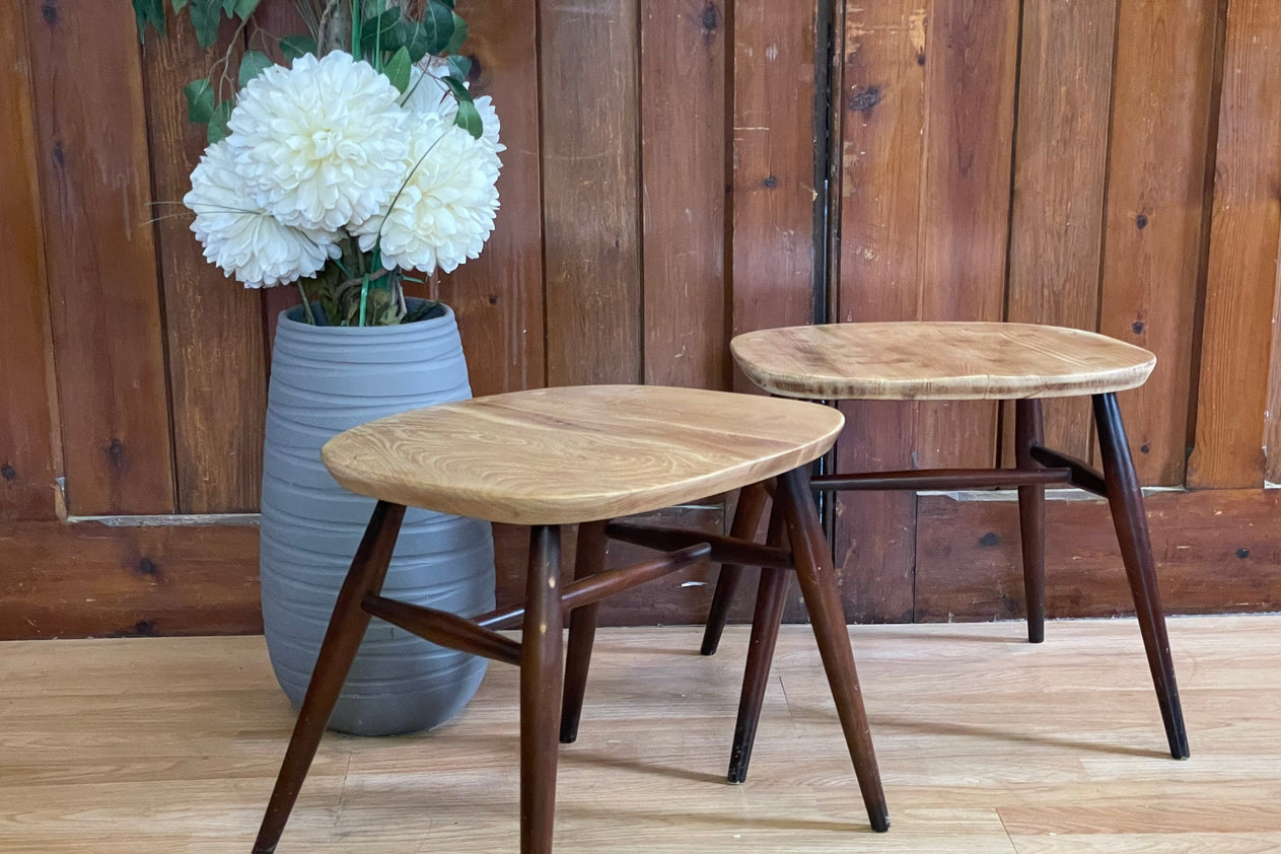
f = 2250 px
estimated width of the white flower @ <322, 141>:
0.16 metres
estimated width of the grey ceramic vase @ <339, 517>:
0.22 metres
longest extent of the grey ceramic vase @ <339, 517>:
0.39 metres
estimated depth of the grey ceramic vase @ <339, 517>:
2.13 metres
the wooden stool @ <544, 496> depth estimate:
1.71 metres
